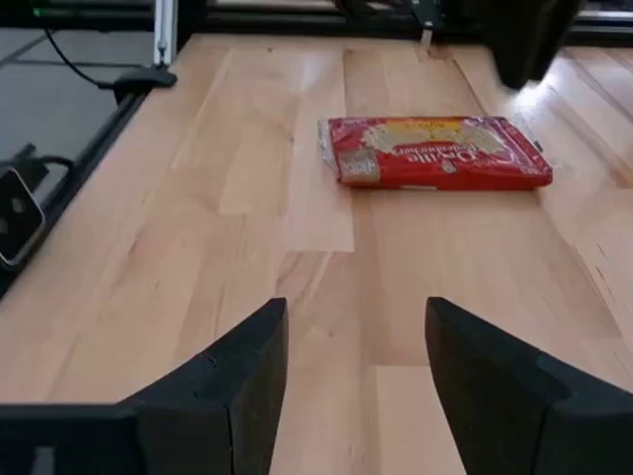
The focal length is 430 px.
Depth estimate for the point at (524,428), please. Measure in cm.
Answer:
6.4
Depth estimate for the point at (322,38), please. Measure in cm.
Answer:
56.0
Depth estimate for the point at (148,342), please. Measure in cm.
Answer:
21.3
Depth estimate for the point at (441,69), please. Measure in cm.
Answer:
49.2
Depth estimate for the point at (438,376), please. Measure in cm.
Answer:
9.7
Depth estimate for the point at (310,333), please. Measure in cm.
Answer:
21.9
